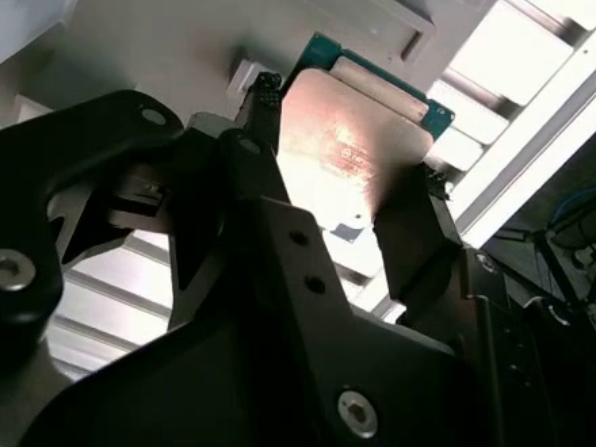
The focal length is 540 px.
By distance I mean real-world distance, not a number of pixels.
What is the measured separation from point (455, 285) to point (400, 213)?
38 mm

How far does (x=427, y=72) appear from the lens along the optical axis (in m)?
0.217

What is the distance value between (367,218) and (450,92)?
10.1 centimetres

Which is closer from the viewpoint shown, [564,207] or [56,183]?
[56,183]

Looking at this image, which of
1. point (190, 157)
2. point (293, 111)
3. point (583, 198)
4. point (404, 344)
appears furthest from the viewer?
point (583, 198)

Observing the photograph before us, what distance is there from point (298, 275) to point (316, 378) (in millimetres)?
18

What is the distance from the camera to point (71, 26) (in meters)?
0.210

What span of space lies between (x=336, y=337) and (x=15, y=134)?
0.059 metres

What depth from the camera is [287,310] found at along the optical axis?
73 millimetres

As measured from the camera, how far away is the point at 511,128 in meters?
0.241

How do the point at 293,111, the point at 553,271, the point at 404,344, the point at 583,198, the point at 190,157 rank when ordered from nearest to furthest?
the point at 404,344 < the point at 190,157 < the point at 293,111 < the point at 553,271 < the point at 583,198

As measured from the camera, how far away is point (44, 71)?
0.218 meters

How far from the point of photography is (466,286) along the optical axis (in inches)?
4.24

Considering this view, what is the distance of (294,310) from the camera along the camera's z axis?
0.073 metres

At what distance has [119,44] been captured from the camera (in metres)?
0.214

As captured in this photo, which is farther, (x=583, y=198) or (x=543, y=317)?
(x=583, y=198)

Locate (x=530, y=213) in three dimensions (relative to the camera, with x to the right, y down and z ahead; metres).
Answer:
(0.566, -0.025, 1.303)

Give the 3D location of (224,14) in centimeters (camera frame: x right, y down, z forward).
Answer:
(-2.9, -8.2, 20.6)

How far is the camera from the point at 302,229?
9.0 centimetres

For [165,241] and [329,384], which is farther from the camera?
[165,241]

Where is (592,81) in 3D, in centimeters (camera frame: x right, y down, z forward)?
(12.7, -6.1, 22.6)

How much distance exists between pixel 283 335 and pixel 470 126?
0.197 metres
